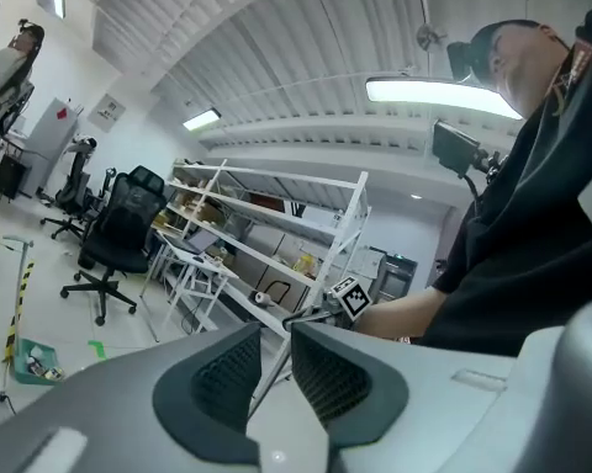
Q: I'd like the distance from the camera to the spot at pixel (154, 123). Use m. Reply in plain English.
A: Looks like 2.88 m.
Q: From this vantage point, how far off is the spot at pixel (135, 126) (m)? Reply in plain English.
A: About 2.54 m from the camera.
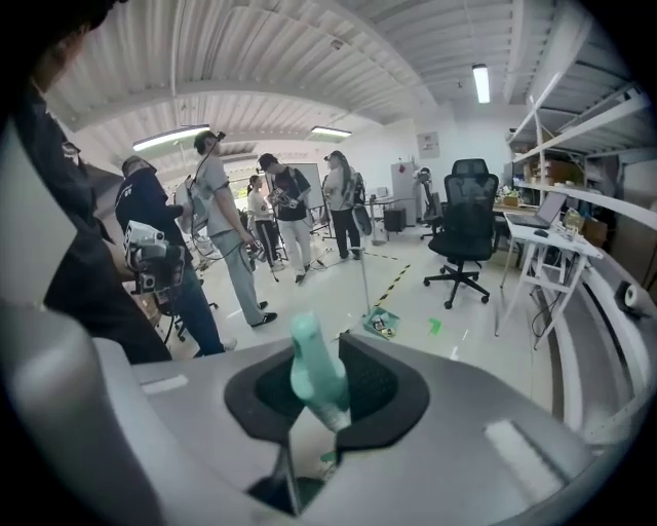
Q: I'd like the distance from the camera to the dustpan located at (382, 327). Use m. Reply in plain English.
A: Looks like 1.15 m.
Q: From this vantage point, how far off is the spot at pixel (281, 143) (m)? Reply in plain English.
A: About 4.15 m from the camera.
